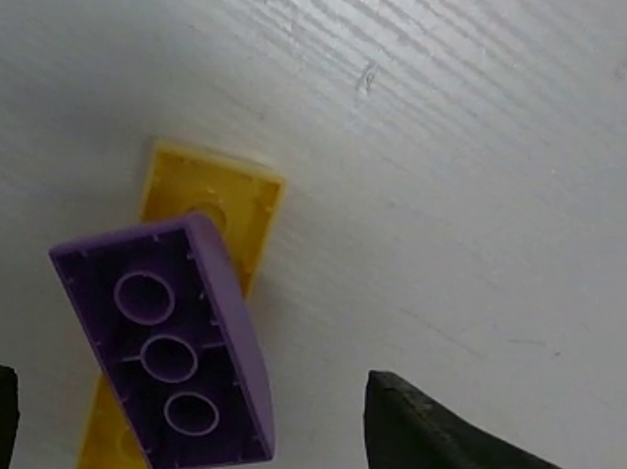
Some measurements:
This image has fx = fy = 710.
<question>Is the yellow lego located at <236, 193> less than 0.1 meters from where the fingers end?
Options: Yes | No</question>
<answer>Yes</answer>
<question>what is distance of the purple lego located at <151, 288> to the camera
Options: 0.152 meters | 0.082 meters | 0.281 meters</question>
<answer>0.152 meters</answer>
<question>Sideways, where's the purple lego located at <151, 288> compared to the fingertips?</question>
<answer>Left: 0.008 meters.</answer>
